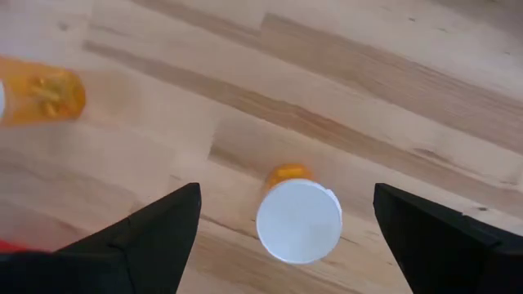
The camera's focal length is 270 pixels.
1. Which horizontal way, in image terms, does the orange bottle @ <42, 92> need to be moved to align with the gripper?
right
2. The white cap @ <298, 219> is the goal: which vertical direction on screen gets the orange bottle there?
down
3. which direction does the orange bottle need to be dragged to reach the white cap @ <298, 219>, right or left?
right
